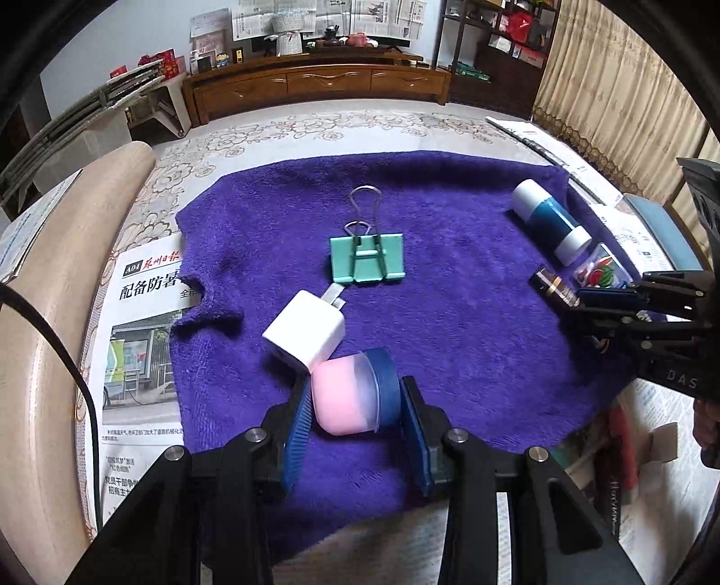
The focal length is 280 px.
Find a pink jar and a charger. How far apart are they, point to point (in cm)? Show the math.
Pink jar: at (356, 396), depth ≈ 10.6 cm
Charger: at (306, 331), depth ≈ 11.4 cm
Difference in the image plane ≈ 3.3 cm
Depth difference = 11.4 - 10.6 = 0.8 cm
Total distance = √(difference in the image plane² + depth difference²) = √(3.3² + 0.8²) = 3.4 cm
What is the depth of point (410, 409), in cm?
9.3
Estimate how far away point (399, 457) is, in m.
0.110
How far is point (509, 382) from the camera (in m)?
0.132
